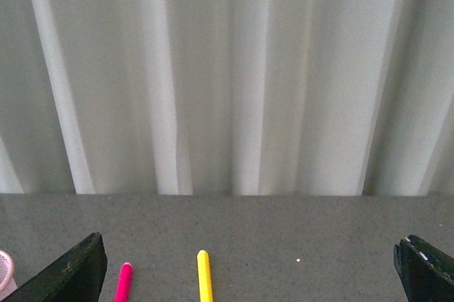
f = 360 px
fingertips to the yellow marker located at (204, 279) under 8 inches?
no
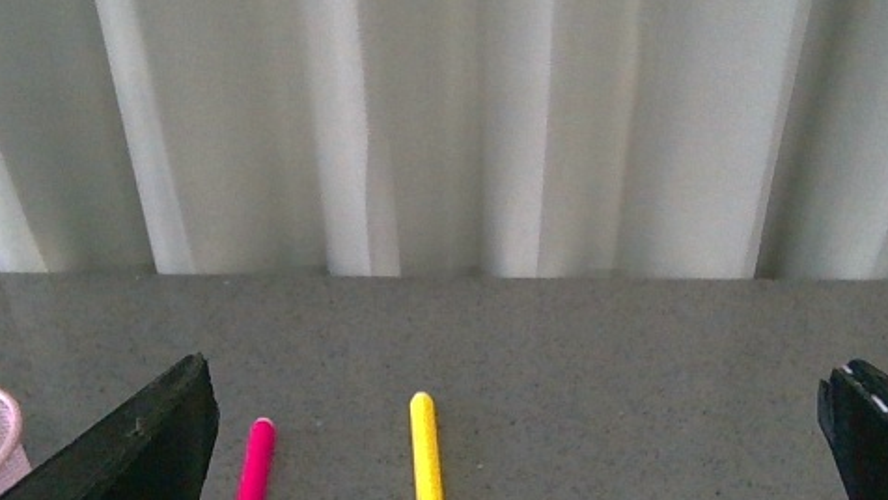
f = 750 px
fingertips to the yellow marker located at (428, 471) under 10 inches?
no
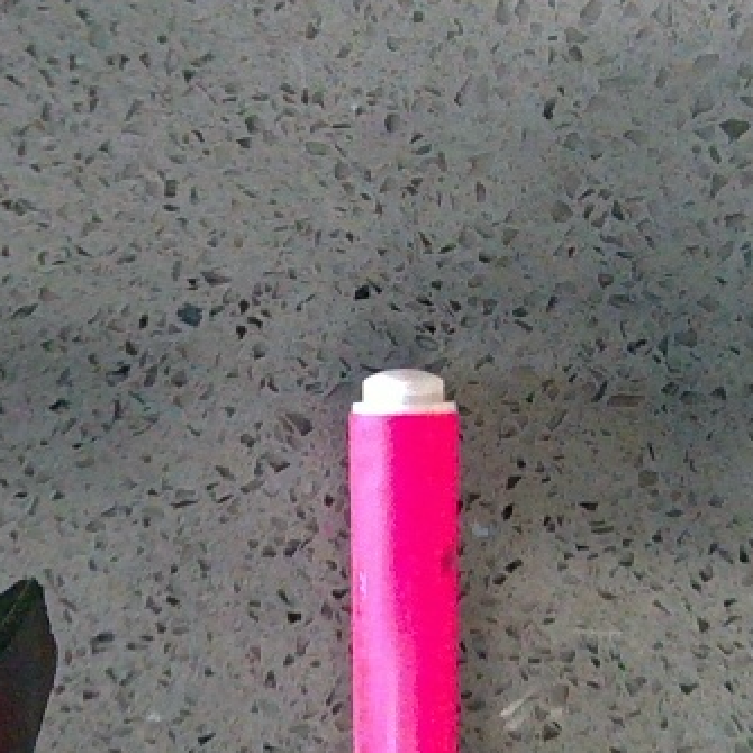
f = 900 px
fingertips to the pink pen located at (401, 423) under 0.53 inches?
no
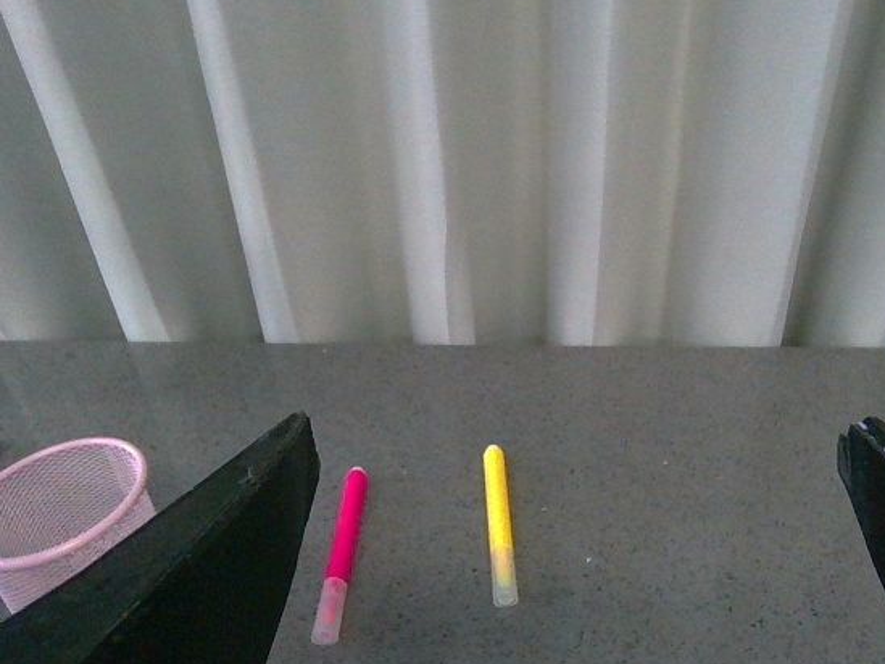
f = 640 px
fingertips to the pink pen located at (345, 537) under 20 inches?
yes
